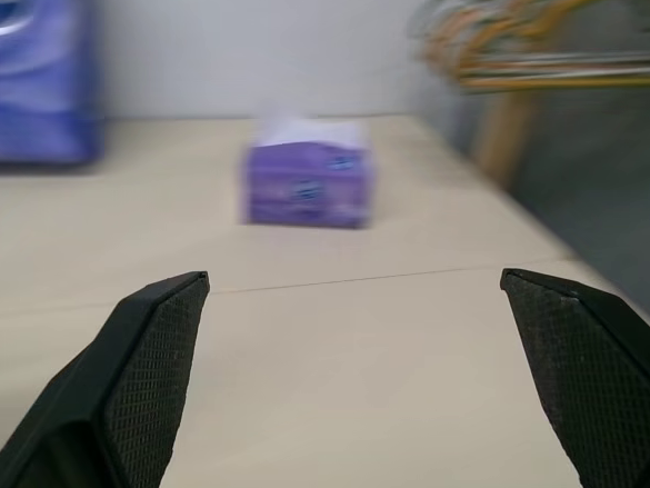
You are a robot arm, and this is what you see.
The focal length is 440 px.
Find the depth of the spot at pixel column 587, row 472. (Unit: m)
0.073 m

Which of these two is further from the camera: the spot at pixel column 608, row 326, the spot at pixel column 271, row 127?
the spot at pixel column 271, row 127

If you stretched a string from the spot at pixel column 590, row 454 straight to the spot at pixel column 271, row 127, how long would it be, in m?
0.403 m

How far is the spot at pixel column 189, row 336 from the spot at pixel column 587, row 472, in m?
0.076 m

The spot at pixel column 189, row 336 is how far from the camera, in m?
0.090 m

